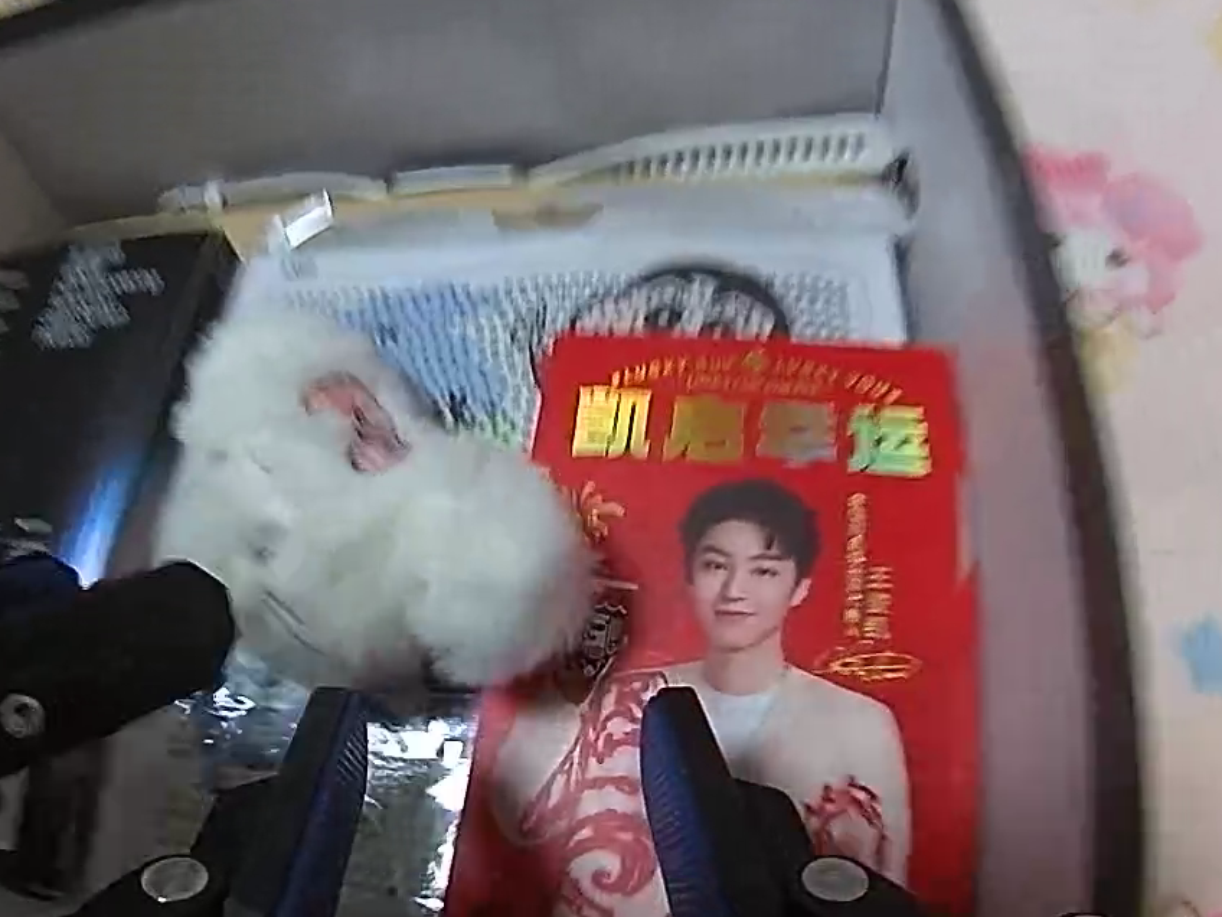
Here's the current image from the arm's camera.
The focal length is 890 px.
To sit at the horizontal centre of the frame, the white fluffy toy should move right.
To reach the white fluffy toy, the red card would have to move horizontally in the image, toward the left.
